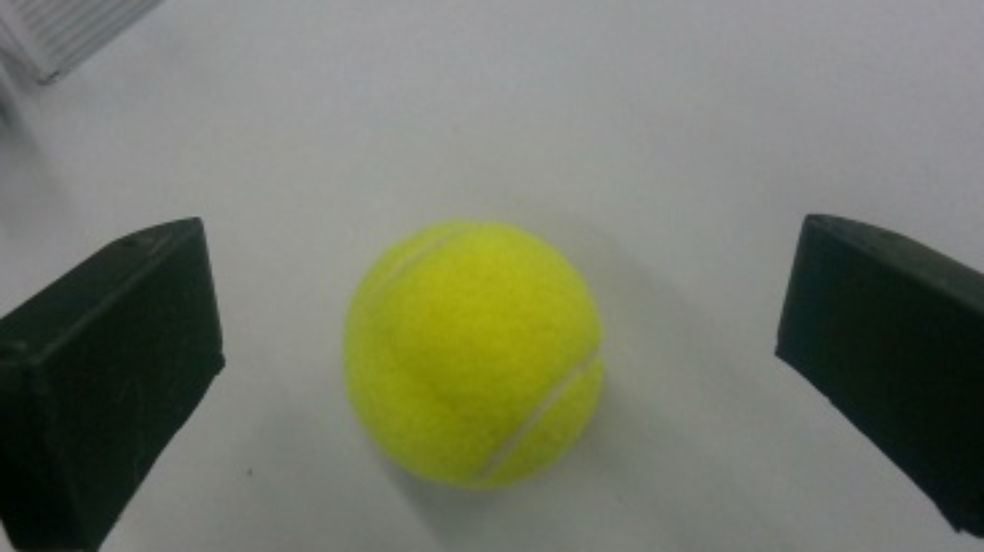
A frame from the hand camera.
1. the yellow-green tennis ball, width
5.8 centimeters
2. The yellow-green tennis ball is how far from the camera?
12.2 centimeters
